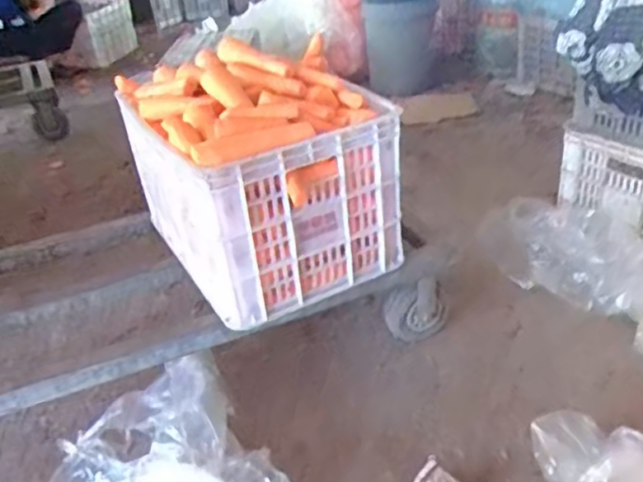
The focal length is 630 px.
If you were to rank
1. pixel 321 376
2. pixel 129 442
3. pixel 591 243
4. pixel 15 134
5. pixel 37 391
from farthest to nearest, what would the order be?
pixel 15 134 → pixel 591 243 → pixel 321 376 → pixel 129 442 → pixel 37 391

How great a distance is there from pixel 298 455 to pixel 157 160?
1.819 feet

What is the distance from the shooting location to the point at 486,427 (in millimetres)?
1032

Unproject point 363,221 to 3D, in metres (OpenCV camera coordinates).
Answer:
(0.067, -0.031, 1.011)

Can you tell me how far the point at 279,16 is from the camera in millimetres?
2482

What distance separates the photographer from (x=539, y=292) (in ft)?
4.35

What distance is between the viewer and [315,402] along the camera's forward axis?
1.16 metres

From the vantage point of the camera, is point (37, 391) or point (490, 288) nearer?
point (37, 391)

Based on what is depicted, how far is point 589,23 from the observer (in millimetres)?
1173

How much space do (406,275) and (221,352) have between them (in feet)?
1.37

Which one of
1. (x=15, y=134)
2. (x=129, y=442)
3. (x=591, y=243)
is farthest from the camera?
(x=15, y=134)

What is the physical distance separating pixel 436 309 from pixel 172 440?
0.53 m

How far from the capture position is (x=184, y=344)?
98.8 centimetres

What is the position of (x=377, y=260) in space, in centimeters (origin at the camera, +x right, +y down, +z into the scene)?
(9.6, 3.3, 106.7)

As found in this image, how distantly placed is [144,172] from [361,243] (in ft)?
1.45

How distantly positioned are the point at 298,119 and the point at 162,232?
0.52m

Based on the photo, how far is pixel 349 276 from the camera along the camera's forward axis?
41.25 inches

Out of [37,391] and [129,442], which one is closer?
[37,391]

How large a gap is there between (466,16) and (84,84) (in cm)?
165.2

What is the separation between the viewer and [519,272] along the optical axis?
135.3 cm

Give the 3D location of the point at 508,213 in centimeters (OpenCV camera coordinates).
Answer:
(41.5, -6.1, 139.8)

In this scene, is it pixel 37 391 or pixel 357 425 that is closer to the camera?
pixel 37 391

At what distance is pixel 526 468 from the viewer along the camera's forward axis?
3.170ft
